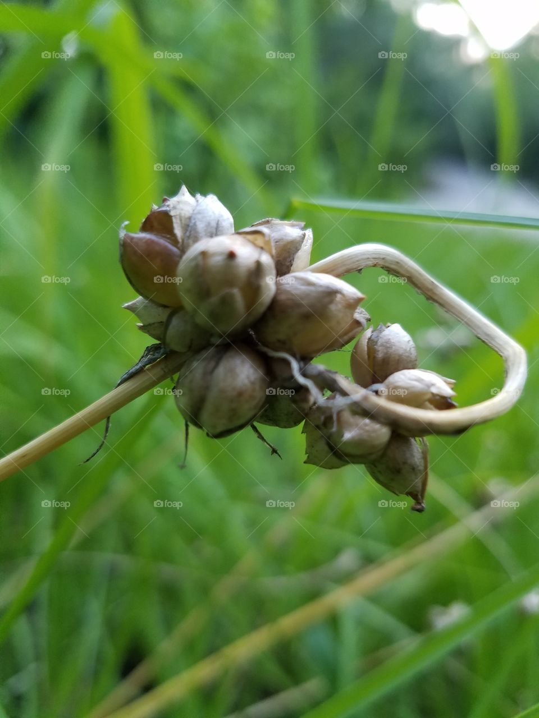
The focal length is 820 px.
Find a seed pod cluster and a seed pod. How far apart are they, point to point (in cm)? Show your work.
Seed pod cluster: pixel (272, 336), depth ≈ 6.2 cm
Seed pod: pixel (310, 314), depth ≈ 6.1 cm
Offset across the image ≈ 0.3 cm
Depth offset = 6.2 - 6.1 = 0.1 cm
Straight-line distance = √(offset across the image² + depth offset²) = √(0.3² + 0.1²) = 0.3 cm
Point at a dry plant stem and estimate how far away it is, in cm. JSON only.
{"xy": [461, 313], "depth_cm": 7.0}
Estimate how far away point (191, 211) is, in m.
0.066
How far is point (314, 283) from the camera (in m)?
0.062
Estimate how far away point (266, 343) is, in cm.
6.3
